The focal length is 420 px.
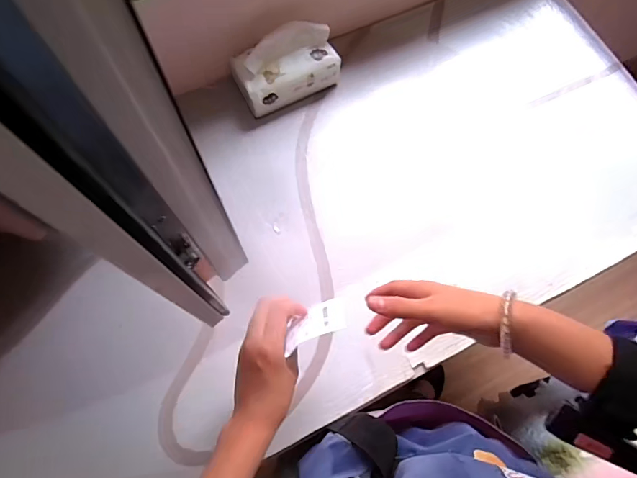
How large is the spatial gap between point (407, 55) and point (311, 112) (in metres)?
0.21

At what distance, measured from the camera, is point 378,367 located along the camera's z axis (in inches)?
21.92

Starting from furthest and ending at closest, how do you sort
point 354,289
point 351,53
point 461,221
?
point 351,53 → point 461,221 → point 354,289

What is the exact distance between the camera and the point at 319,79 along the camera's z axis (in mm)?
666

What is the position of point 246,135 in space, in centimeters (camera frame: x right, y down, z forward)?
(-11.6, -16.6, 67.0)

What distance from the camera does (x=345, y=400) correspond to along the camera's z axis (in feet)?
1.78

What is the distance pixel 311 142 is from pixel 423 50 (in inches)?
10.95

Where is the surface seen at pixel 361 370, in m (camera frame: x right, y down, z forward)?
(0.057, 0.175, 0.555)

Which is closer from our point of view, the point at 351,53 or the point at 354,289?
the point at 354,289

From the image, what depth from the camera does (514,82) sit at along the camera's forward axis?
0.76 m

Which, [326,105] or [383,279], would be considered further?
[326,105]

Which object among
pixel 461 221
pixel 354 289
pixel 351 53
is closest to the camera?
pixel 354 289

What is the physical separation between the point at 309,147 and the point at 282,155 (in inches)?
1.78

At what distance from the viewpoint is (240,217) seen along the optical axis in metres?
0.61

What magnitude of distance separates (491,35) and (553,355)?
0.66 meters

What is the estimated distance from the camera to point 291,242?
0.61m

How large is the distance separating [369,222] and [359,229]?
0.070ft

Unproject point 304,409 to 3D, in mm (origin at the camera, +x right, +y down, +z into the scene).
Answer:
(-17, 216, 530)

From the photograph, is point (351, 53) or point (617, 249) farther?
point (351, 53)

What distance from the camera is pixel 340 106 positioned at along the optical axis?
708 mm

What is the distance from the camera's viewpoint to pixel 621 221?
0.65 metres

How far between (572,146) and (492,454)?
0.57 m

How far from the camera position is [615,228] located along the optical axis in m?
0.64
